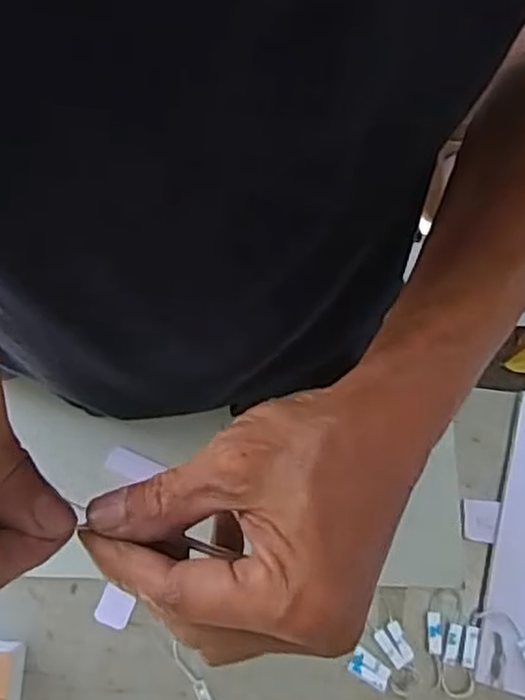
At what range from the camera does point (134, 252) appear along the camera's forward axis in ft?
0.95

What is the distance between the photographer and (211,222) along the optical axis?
28.7cm

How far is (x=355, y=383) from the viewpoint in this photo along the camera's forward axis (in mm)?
261

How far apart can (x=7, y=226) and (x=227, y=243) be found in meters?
0.09

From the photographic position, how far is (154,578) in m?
0.24

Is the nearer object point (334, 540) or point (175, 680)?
point (334, 540)

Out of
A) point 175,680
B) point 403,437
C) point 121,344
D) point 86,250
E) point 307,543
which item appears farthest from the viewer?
point 175,680

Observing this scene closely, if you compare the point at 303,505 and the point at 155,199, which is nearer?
the point at 303,505

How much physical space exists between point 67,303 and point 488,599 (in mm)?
358

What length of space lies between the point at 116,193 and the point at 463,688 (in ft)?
1.33

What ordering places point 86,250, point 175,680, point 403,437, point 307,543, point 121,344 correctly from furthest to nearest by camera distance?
point 175,680 → point 121,344 → point 86,250 → point 403,437 → point 307,543

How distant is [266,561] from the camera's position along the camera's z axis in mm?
232

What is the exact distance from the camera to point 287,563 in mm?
228

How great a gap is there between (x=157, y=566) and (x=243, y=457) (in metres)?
0.05

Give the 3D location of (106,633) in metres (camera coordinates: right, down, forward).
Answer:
(-0.106, 0.189, 0.471)

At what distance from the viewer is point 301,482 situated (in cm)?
23.6

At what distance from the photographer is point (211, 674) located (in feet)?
1.53

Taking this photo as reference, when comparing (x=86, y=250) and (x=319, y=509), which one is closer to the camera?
(x=319, y=509)

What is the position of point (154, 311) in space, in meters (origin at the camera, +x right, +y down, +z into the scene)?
(-0.050, -0.018, 0.321)

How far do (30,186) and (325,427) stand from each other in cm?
13.7

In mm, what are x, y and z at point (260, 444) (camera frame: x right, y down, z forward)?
(-1, 32, 244)

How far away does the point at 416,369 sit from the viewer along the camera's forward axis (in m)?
0.26

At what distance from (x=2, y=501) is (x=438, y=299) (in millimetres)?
182
